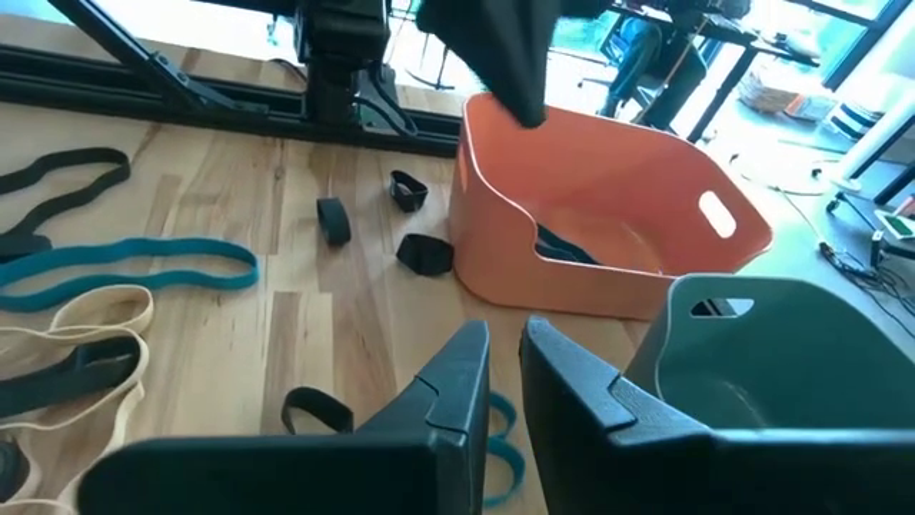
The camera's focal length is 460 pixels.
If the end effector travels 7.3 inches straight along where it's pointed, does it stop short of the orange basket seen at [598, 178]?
Yes

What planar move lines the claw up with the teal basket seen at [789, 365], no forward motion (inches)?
10.0 inches right, then 6.2 inches down

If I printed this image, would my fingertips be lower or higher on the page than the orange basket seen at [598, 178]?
Lower

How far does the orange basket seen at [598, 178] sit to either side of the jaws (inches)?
5.4 inches right

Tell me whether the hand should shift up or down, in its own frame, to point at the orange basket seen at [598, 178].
Down

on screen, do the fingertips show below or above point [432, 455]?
Above

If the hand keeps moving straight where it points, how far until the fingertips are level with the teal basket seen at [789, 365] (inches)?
8.9 inches

